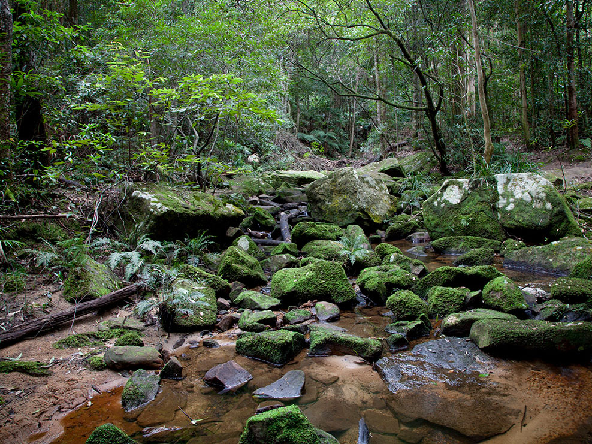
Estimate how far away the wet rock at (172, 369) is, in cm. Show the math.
Edge pixels: (160, 371), (182, 371)
True size: about 20.0 cm
Apparent size = 182 - 160 = 22 px
Focal length: about 350 px
Distance = focal length * true size / apparent size = 350 * 20.0 / 22 = 318.2 cm
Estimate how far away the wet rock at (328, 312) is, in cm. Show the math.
Edge pixels: (315, 311), (340, 311)
True size: about 32.5 cm
Apparent size = 340 - 315 = 25 px
Distance = focal length * true size / apparent size = 350 * 32.5 / 25 = 455.0 cm
